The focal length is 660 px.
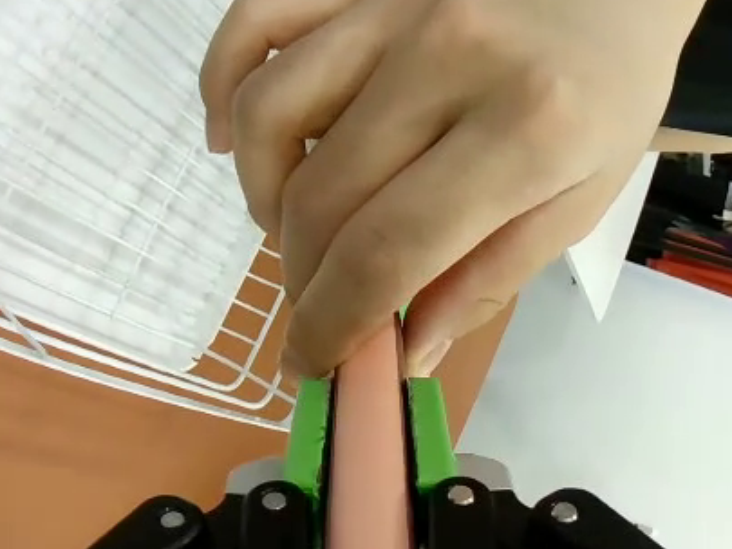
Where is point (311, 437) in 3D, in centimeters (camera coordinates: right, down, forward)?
(-1.1, 3.2, 12.5)

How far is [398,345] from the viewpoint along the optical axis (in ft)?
0.53

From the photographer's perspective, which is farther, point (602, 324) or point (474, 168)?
point (602, 324)

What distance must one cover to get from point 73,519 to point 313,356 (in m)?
0.42

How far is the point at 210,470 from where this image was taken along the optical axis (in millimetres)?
593

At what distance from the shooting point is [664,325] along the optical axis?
1.56 m

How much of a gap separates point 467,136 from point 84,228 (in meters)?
0.35

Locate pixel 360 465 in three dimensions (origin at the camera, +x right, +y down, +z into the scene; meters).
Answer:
(-0.001, 0.035, 0.118)

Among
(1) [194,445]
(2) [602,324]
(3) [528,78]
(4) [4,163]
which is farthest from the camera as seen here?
(2) [602,324]

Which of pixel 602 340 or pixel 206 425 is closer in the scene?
pixel 206 425

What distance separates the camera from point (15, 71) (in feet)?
1.12

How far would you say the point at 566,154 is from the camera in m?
0.14

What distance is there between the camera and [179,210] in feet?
1.58

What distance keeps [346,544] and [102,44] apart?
15.11 inches

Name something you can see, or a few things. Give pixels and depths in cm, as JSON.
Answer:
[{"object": "cylinder", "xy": [369, 540], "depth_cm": 10.2}]

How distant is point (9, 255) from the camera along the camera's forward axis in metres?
0.38

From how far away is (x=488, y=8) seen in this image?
0.458 ft

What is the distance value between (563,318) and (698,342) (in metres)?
0.37
